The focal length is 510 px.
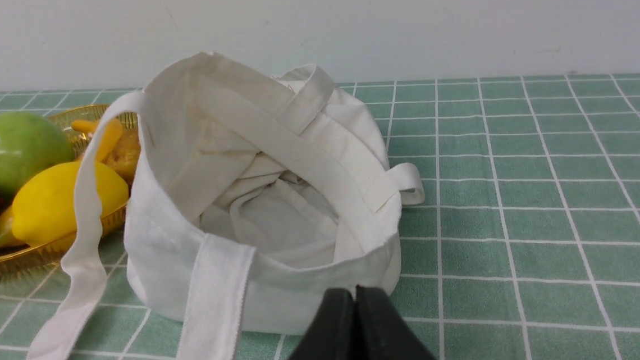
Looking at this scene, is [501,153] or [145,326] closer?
[145,326]

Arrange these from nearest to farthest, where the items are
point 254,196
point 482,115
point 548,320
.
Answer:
point 548,320 < point 254,196 < point 482,115

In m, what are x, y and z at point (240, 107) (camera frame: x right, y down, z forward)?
(-0.063, -0.057, 0.402)

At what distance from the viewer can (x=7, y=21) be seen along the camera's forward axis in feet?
2.182

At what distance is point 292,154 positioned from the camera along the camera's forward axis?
0.420 m

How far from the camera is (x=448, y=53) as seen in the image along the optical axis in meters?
0.610

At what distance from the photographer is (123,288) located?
35.1cm

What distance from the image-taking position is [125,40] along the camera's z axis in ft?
2.179

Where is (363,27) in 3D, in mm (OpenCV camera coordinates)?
(51, -180, 604)

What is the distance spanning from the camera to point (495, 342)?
0.296 meters

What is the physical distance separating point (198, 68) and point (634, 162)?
1.233ft

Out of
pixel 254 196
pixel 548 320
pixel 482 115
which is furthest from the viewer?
pixel 482 115

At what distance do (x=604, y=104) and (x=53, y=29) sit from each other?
66.5cm

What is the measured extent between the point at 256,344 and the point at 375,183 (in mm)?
140

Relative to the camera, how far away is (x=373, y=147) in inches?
15.83

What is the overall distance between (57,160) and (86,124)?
0.078 meters

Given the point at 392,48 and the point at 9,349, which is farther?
the point at 392,48

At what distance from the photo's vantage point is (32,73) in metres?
0.715

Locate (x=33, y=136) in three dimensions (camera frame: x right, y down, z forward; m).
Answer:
(-0.227, -0.035, 0.409)

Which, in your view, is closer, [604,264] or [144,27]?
[604,264]

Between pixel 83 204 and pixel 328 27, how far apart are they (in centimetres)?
38.3

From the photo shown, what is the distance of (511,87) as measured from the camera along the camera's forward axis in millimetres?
589

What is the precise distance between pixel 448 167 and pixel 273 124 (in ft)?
0.539
